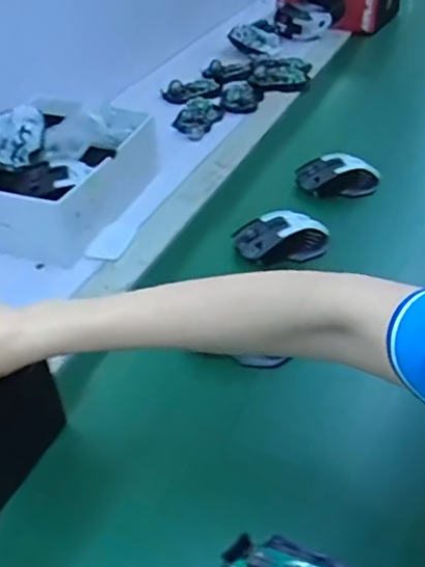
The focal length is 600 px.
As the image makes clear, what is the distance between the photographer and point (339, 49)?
1.227 m

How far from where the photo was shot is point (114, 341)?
1.337 ft

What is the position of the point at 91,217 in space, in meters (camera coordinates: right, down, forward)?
(-0.141, -0.077, 0.710)

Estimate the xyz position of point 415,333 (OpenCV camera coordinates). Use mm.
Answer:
(113, 28, 333)

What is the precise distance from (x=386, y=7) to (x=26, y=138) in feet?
2.894

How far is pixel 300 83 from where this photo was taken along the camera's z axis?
3.563 feet

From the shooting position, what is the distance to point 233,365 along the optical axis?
1.475ft

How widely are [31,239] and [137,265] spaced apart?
122 mm

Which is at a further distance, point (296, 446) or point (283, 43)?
point (283, 43)

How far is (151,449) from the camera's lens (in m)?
0.486

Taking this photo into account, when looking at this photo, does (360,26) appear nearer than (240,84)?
No

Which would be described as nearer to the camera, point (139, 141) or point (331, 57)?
point (139, 141)

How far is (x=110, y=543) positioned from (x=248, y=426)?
15.0 centimetres

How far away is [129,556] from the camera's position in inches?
19.01

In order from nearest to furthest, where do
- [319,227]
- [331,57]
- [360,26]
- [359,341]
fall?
[359,341] < [319,227] < [331,57] < [360,26]

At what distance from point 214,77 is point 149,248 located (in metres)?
0.522

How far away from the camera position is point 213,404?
1.531ft

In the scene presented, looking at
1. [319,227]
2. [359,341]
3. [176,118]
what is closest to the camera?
[359,341]

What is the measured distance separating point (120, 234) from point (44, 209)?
11.9 cm

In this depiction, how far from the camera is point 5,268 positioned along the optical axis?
0.714m

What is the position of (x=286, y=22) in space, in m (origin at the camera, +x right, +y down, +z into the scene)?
(0.157, -0.553, 1.283)

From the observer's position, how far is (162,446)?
1.586 ft

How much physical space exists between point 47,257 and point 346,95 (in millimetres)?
955
